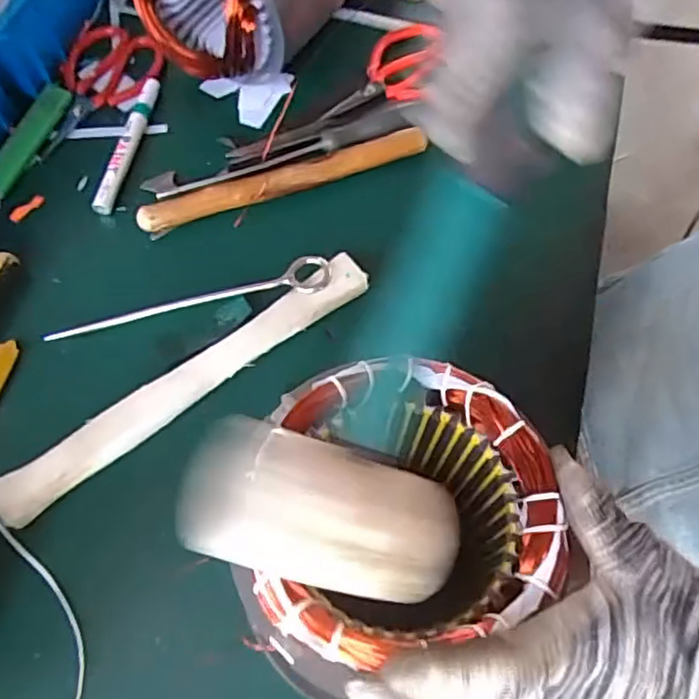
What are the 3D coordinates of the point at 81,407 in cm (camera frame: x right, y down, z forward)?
(-19.5, 4.2, 46.4)

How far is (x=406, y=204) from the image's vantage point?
0.527 meters

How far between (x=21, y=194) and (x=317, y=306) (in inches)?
10.97

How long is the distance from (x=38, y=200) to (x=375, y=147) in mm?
288

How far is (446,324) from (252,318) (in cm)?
15.2

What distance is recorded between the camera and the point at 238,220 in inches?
20.66

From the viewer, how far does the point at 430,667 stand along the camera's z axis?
0.720 ft

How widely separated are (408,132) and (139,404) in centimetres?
31.4

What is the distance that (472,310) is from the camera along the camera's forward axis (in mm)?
507

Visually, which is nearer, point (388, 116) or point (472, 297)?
point (472, 297)

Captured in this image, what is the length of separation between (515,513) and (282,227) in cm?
31.4

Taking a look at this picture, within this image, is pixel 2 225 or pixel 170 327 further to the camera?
pixel 2 225

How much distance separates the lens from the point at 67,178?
0.550 metres

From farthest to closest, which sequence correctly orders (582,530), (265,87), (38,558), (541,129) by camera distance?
1. (265,87)
2. (38,558)
3. (582,530)
4. (541,129)

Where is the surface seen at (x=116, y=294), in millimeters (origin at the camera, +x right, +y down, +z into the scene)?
(-183, -43, 500)

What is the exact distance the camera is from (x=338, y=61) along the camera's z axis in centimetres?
60.1

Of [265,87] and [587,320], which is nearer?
[587,320]

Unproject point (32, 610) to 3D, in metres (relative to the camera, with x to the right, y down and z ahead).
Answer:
(-0.204, 0.168, 0.410)

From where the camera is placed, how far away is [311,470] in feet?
0.691

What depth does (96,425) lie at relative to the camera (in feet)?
1.426

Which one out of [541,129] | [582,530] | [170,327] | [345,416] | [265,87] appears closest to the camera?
[541,129]

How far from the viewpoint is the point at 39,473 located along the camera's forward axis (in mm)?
423

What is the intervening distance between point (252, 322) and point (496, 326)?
0.627ft
